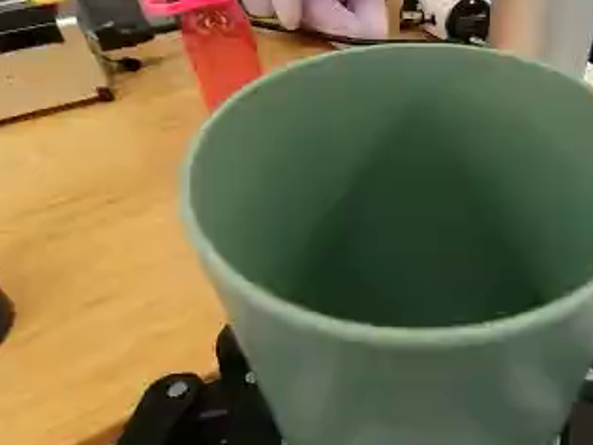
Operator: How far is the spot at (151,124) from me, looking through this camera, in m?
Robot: 0.560 meters
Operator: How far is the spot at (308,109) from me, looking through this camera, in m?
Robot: 0.105 meters
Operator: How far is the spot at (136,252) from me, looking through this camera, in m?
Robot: 0.425 meters
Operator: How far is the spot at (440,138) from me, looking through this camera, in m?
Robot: 0.112 meters
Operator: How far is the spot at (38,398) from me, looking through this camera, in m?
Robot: 0.350 meters
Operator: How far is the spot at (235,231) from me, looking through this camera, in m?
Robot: 0.096 meters
